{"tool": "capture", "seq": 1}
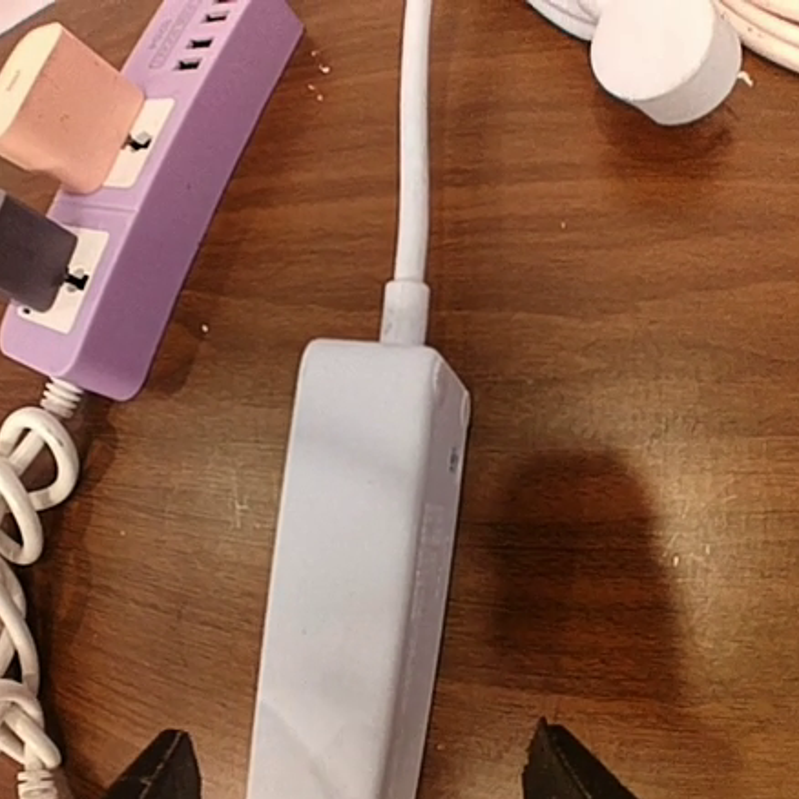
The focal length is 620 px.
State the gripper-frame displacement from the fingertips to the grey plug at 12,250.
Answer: Left: 10.2cm, up: 7.3cm, forward: 10.3cm.
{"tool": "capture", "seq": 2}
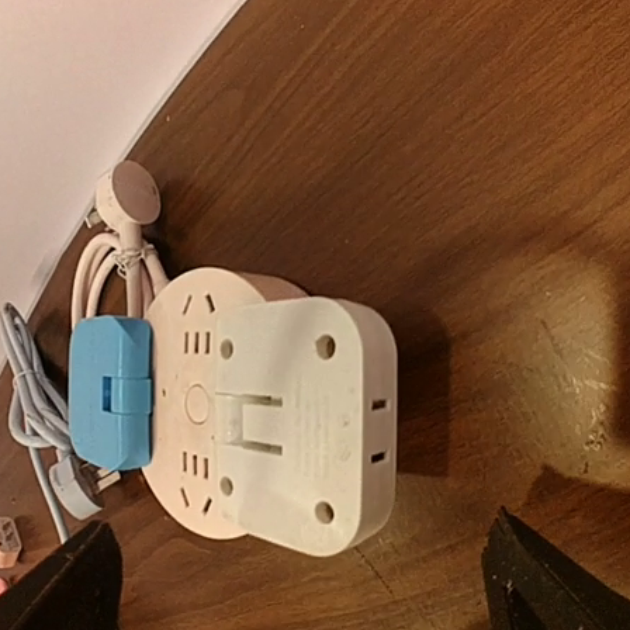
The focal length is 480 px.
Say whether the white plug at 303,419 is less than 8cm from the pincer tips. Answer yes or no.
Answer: Yes.
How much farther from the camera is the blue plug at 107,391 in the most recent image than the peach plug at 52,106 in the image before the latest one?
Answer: 3.3cm.
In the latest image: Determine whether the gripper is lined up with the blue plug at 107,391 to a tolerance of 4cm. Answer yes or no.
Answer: No.
